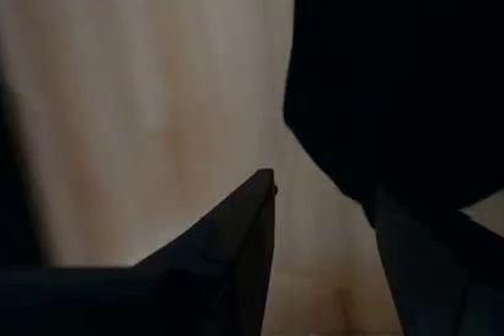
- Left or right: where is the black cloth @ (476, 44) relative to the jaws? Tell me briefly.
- Hmm, right.
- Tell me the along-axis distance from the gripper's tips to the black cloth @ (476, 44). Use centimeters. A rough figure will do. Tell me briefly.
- Approx. 2 centimetres.
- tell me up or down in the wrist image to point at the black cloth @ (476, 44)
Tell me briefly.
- Head up to aim at the black cloth @ (476, 44).
